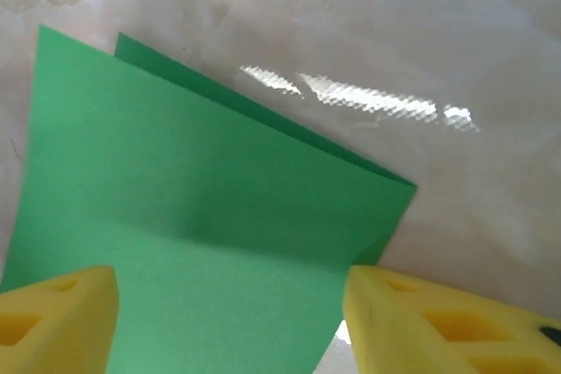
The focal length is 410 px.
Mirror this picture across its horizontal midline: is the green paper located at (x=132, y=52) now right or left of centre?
left
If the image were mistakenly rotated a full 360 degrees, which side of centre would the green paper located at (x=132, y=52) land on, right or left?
left
